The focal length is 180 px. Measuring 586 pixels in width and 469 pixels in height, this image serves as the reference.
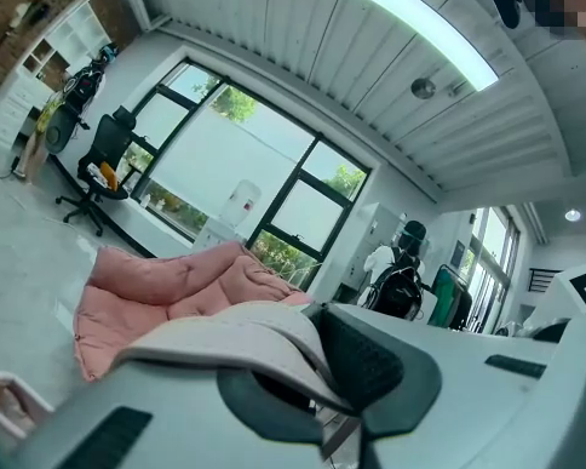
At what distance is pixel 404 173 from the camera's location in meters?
2.288

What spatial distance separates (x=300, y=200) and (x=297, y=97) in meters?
1.413

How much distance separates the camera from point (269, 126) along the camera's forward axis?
93.59 inches

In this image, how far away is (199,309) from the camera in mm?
835

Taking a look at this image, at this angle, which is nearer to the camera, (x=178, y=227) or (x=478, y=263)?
(x=178, y=227)

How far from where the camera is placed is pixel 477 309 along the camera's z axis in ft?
10.312

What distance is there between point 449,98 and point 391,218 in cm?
141.7

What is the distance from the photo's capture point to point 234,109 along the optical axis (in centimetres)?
228.3

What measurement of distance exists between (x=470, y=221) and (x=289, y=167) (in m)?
3.591

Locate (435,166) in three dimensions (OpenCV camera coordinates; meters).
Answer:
(2.019, -0.946, 2.037)

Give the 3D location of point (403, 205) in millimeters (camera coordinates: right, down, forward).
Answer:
(1620, -408, 2369)

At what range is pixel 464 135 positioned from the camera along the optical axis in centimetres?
132.5

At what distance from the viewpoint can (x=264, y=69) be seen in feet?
6.157

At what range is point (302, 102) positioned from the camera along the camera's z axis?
2.078 m

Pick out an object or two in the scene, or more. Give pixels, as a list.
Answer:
- pale beige backpack strap [239, 336]

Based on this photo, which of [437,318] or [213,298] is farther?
[437,318]

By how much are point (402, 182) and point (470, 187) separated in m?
1.067

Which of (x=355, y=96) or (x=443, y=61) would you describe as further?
(x=355, y=96)
